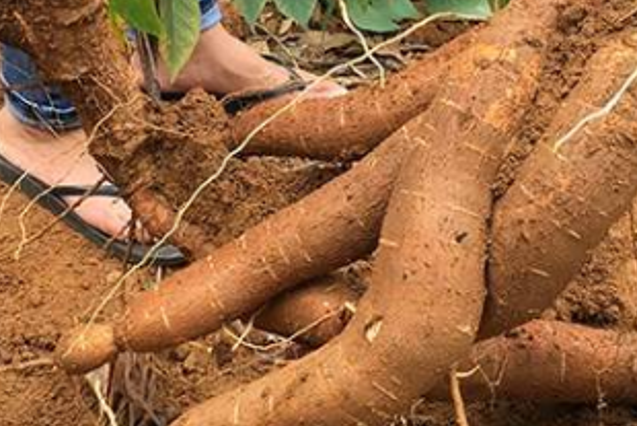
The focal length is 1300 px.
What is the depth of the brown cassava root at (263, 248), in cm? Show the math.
Endpoints: (61, 360), (411, 139)
True span ~ 38.6 cm
Span in pixels = sqrt((411 - 61)**2 + (360 - 139)**2) = 414 px
Distance from the camera = focal length * true span / span in pixels = 1300 * 38.6 / 414 = 121.2 cm
